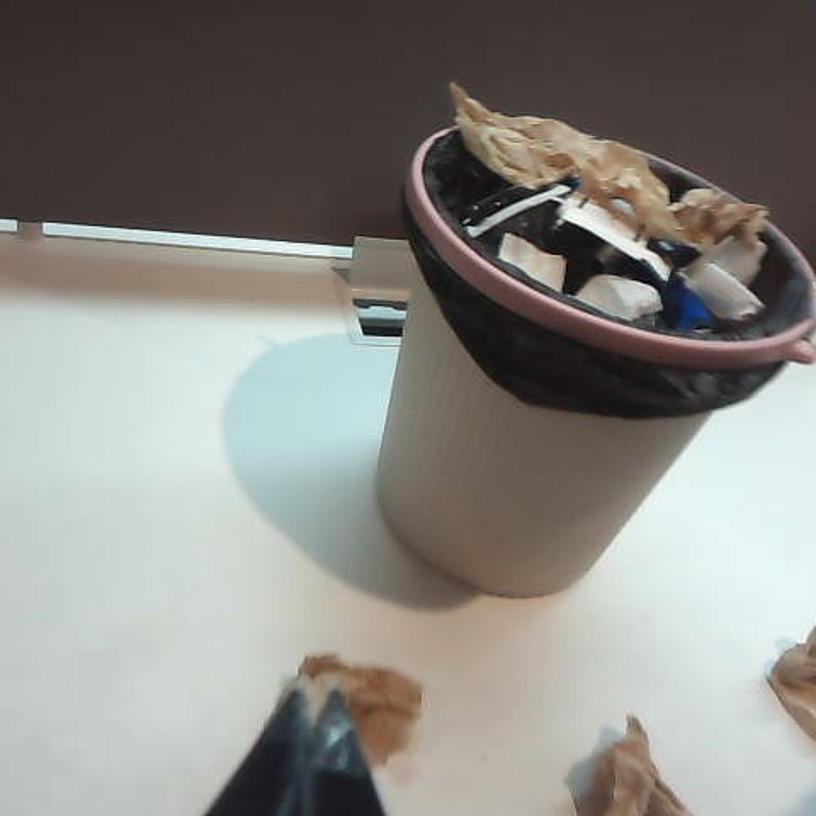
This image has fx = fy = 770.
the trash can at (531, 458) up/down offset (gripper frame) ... Down: 0.168 m
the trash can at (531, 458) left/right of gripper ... Right
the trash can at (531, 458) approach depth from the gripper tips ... 0.324 m
